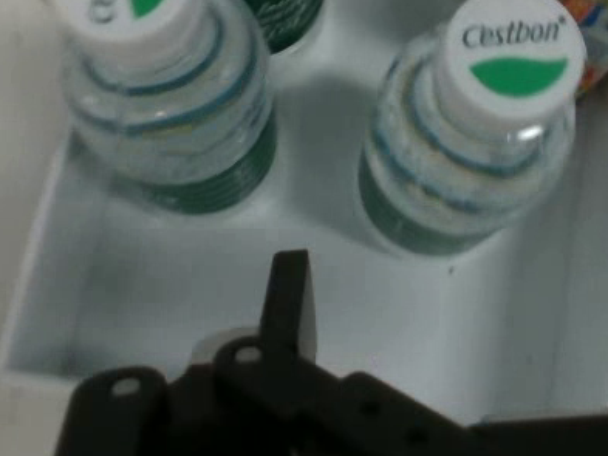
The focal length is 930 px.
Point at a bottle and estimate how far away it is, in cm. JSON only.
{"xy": [167, 54], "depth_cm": 21.4}
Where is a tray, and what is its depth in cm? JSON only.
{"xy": [511, 328], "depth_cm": 37.8}
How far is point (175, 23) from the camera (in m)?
0.203
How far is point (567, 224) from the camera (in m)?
0.387
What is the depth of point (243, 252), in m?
0.378
